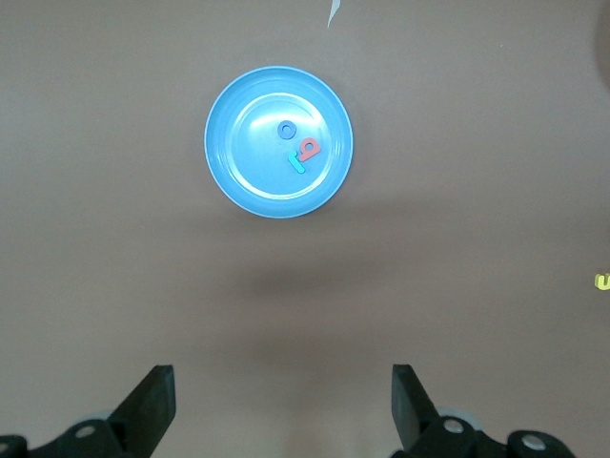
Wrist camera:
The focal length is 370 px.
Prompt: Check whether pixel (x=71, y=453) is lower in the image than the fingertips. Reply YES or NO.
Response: YES.

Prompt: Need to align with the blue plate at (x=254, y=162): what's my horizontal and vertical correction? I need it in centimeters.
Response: Jog 6.6 centimeters left and 12.9 centimeters up.

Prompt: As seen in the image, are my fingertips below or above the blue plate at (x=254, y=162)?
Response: In the image, the fingertips are below the blue plate at (x=254, y=162).

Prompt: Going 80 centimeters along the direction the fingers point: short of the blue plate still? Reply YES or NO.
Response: NO

